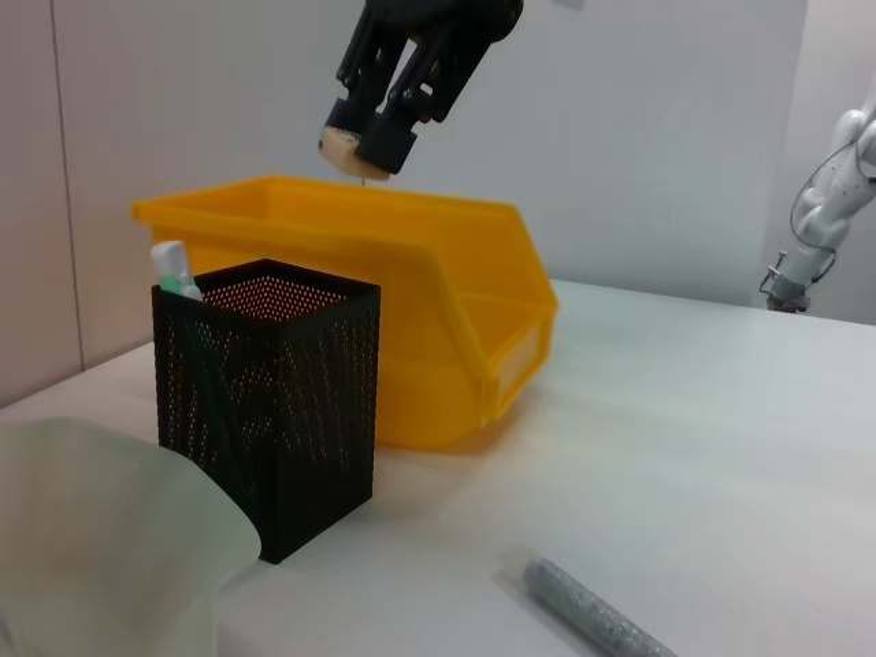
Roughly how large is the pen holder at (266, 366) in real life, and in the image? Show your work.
Physical span ≈ 14.2 cm
Edges: (266, 260), (266, 560)
Span in the image = 560 - 260 = 300 px
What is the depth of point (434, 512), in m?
0.400
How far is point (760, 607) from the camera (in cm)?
34.5
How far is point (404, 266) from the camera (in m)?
0.412
